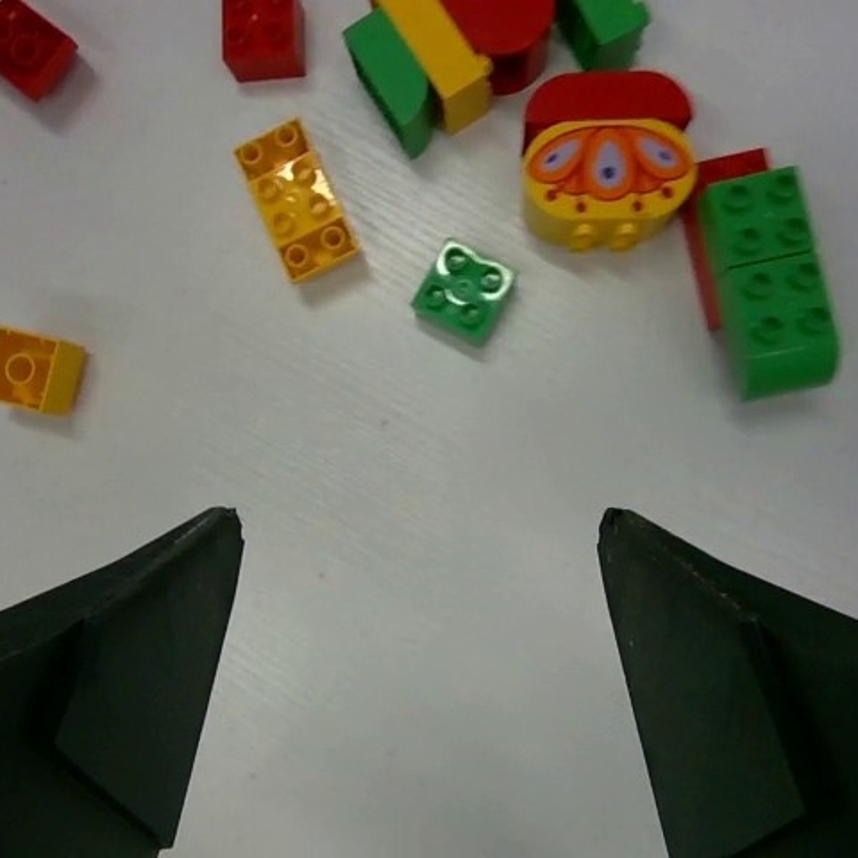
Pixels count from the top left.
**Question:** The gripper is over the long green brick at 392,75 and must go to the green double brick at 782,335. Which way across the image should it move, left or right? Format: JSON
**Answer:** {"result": "right"}

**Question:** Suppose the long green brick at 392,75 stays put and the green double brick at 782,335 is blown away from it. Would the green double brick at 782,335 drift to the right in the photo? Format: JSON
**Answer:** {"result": "yes"}

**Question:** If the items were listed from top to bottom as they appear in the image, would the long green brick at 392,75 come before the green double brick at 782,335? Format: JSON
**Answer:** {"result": "yes"}

